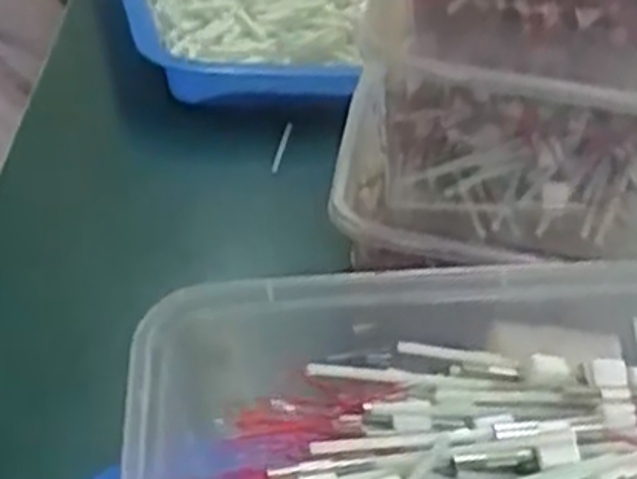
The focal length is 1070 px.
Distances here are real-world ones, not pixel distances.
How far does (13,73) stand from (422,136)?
2.307 ft

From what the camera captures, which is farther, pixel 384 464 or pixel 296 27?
pixel 296 27

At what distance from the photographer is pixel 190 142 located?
0.56 meters

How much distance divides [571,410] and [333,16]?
1.409 feet

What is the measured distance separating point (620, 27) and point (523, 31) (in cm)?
3.2

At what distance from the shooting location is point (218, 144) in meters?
0.54

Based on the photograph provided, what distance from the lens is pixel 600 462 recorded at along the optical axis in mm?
231

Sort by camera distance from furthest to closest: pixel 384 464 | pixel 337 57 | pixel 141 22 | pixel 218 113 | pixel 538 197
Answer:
pixel 141 22
pixel 337 57
pixel 218 113
pixel 538 197
pixel 384 464

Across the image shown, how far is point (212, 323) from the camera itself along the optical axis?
0.25m

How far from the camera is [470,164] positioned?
0.36 metres

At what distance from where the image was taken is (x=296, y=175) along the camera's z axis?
20.65 inches

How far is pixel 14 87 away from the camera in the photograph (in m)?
0.99

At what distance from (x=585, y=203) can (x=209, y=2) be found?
1.140 ft

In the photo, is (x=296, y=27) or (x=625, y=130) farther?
(x=296, y=27)

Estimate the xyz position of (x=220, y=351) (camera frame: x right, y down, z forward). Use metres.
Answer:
(-0.023, 0.026, 0.249)

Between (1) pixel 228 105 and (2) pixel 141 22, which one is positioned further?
(2) pixel 141 22

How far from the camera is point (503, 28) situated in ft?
1.20

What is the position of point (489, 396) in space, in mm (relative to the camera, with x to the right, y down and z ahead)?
(39, 35, 245)

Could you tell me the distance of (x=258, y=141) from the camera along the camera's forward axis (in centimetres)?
53.7

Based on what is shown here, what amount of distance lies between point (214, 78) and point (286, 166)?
7.4cm

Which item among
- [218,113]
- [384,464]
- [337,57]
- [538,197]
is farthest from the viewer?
[337,57]

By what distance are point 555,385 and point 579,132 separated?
0.14m

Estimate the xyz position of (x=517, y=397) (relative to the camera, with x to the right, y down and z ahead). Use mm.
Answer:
(45, 36, 245)
